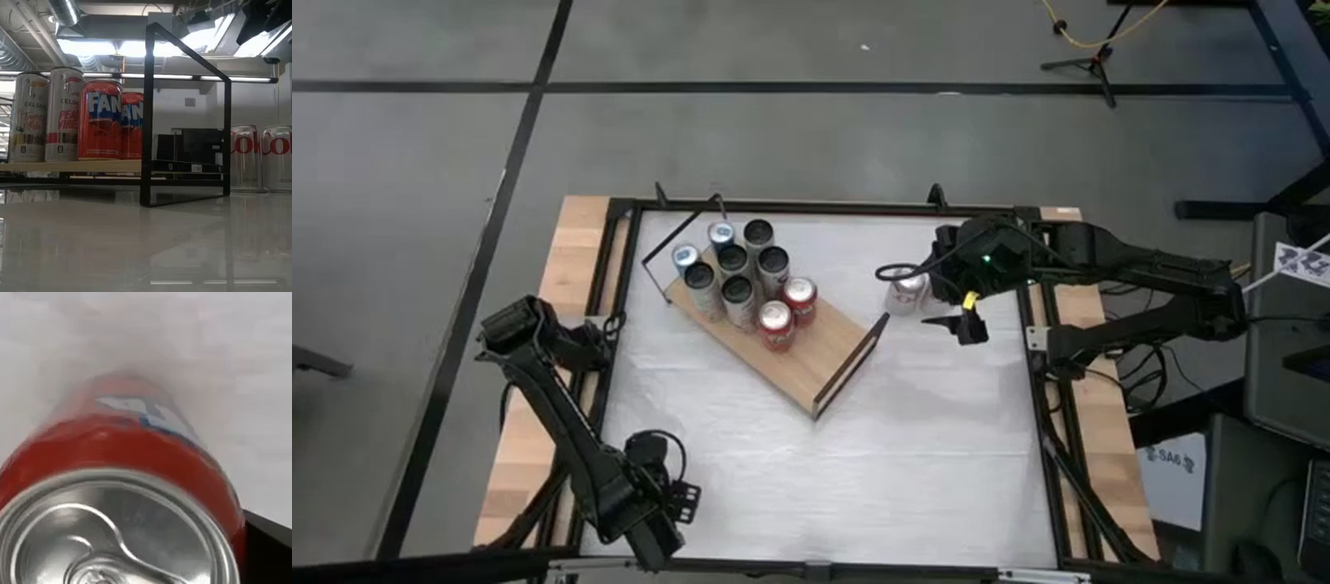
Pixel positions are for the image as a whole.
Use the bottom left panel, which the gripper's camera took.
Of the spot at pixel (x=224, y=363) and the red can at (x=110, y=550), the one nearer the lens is the red can at (x=110, y=550).
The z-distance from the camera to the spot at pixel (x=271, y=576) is 0.090 m.
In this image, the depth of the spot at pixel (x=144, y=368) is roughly 0.189 m.
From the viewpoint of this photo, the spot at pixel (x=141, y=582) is 0.077 m away.
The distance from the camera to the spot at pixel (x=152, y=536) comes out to 0.076 m.
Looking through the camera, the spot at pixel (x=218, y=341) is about 0.187 m away.
